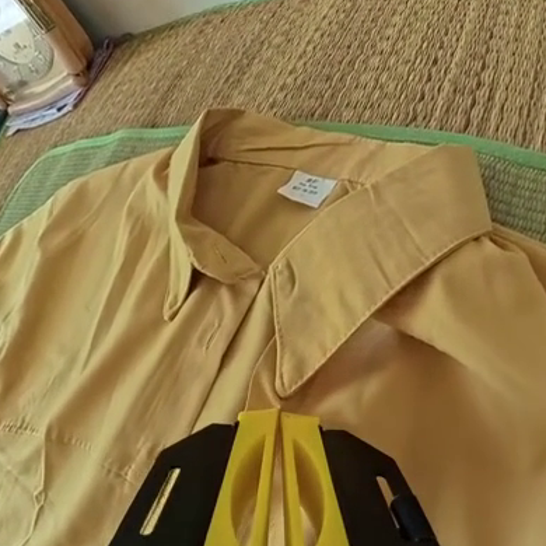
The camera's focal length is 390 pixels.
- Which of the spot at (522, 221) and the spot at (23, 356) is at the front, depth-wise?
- The spot at (522, 221).
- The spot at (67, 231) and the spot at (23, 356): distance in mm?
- 126 mm.
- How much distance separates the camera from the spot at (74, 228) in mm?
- 360 mm.
